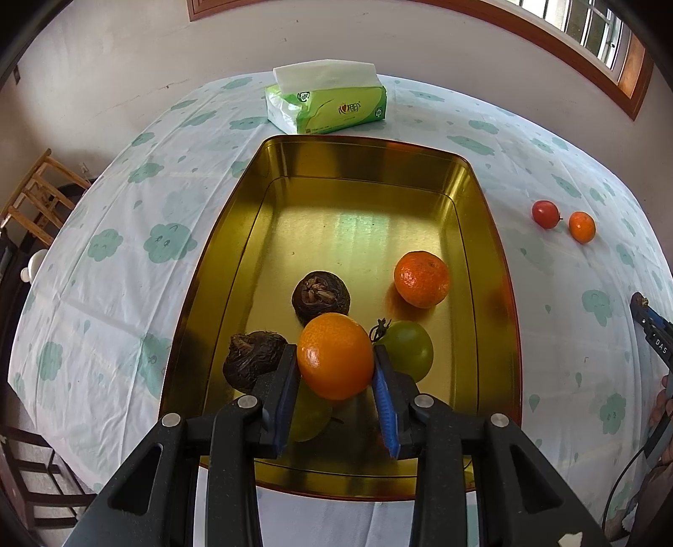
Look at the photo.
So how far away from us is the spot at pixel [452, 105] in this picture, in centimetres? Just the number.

37.1

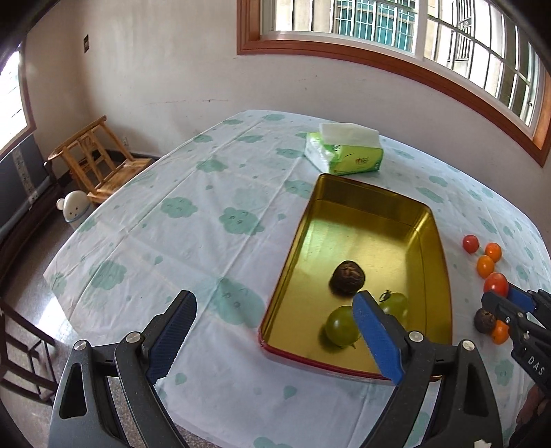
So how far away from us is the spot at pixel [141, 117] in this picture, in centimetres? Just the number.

120.0

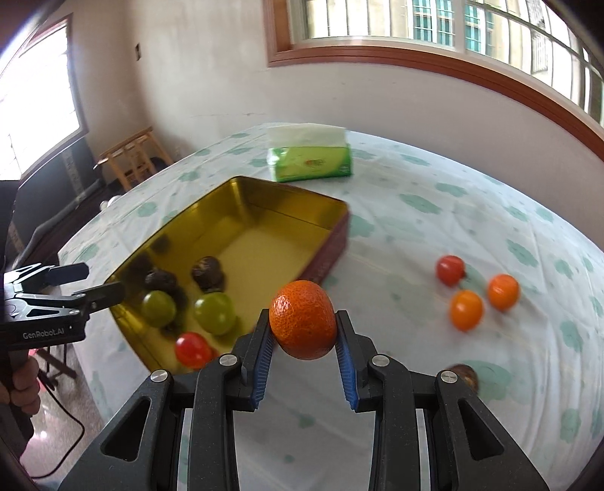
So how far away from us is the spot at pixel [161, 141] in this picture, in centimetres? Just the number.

191.5

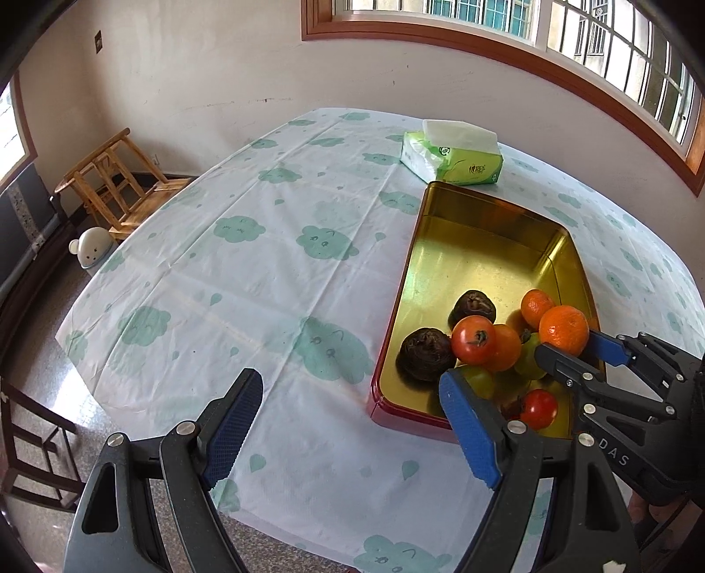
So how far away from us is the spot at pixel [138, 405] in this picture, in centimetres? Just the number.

16.1

